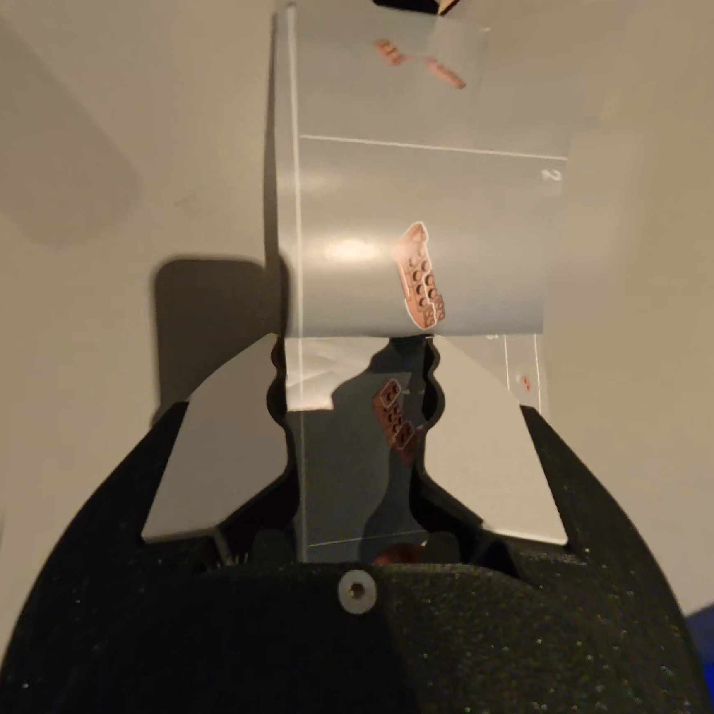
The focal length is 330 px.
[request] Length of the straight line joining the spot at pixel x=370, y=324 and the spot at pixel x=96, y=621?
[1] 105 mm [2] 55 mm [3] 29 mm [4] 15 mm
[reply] 1
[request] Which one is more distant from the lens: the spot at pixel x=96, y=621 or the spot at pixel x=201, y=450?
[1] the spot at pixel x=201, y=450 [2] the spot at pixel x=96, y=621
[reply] 1
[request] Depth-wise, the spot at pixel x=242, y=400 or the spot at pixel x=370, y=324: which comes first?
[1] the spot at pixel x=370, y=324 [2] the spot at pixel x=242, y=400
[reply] 2
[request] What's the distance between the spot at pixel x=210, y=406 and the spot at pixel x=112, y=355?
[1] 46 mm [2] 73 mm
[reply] 2
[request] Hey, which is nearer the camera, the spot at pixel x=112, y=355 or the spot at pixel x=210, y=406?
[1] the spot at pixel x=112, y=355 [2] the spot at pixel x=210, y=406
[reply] 2
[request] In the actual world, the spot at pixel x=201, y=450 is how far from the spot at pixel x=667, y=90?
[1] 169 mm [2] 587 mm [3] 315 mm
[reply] 3
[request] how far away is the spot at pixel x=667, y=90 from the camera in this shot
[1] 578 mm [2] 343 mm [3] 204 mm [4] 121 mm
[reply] 3
